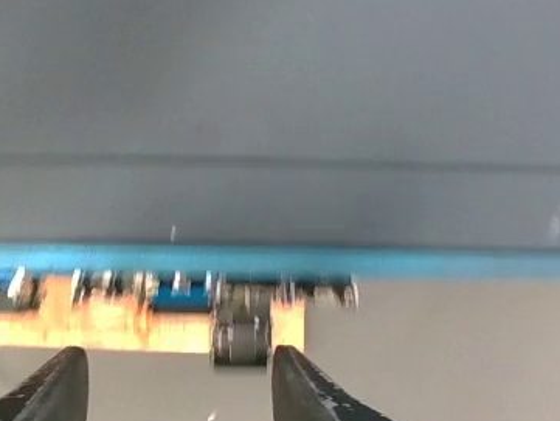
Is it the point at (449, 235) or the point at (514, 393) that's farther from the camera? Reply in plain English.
That's the point at (514, 393).
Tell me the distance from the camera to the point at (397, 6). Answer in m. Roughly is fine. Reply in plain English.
Approximately 0.13 metres.
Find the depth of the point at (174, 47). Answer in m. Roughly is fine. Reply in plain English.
About 0.12 metres.
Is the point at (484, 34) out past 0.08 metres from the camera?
yes
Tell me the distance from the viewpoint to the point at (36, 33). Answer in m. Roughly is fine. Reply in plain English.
Approximately 0.11 metres.
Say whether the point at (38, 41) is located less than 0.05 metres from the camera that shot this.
no
